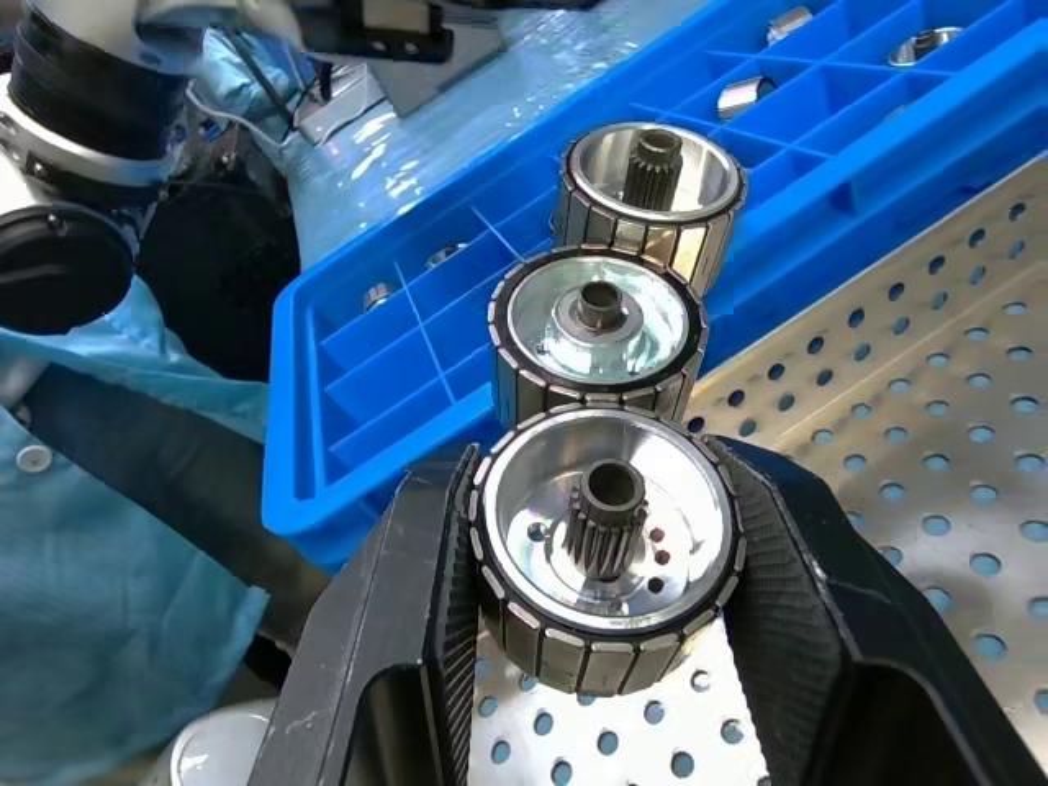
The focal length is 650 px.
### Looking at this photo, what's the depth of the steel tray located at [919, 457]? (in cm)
Around 18.1 cm.

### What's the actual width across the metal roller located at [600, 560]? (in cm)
Around 3.3 cm.

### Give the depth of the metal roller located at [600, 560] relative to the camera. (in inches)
Around 3.2 in.

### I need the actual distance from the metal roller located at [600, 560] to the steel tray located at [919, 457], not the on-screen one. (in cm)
Around 14.4 cm.

